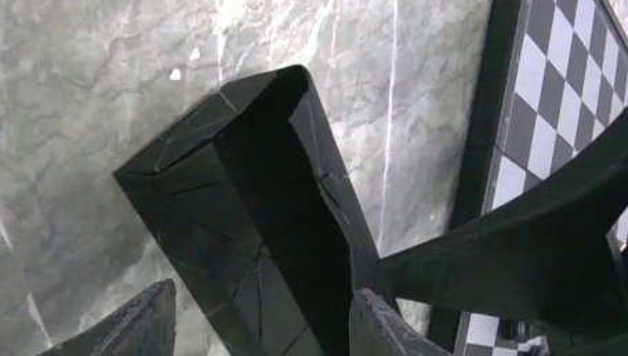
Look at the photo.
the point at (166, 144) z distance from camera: 18.1 cm
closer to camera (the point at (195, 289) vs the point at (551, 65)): the point at (195, 289)
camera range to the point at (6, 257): 15.4 cm
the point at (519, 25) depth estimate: 34.8 cm
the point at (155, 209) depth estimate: 17.9 cm
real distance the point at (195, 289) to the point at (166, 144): 5.1 cm
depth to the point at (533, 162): 37.4 cm
